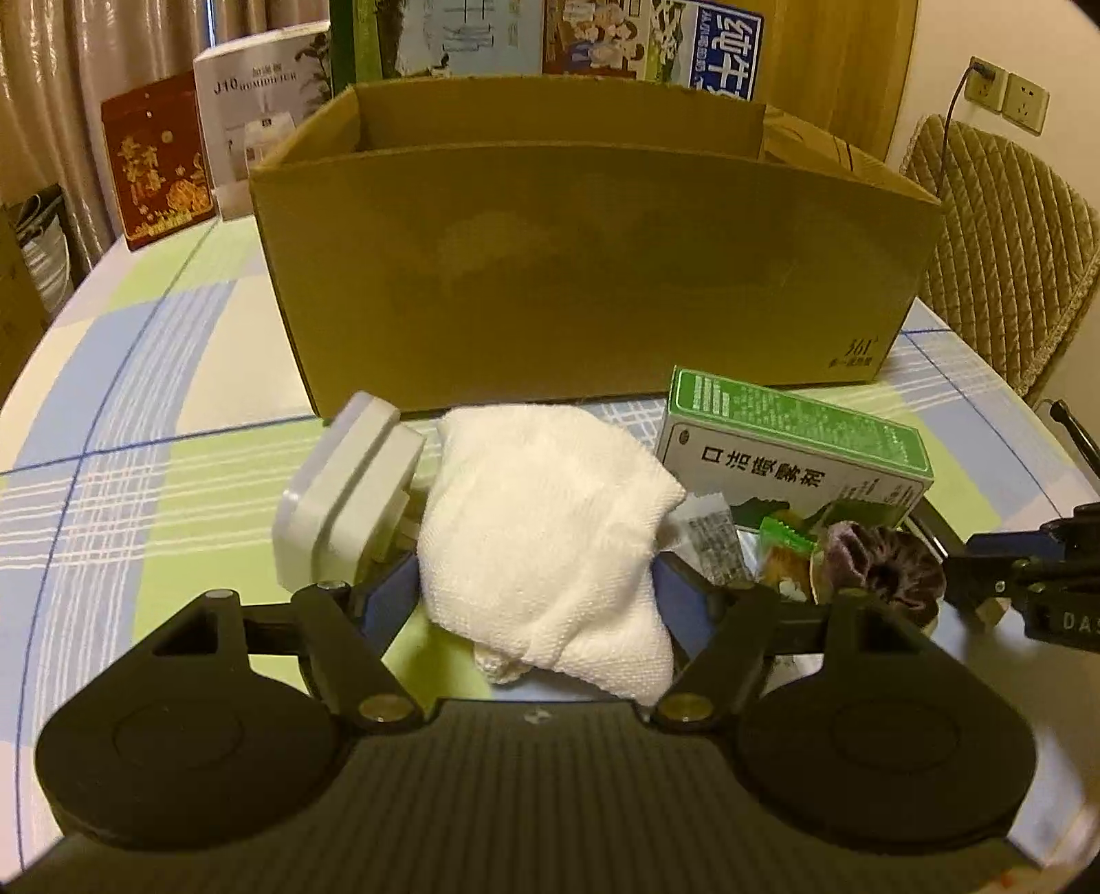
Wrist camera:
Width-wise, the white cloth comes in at 71 millimeters.
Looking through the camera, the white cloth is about 151 millimeters away.
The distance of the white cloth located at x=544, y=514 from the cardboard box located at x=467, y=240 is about 106 millimeters.
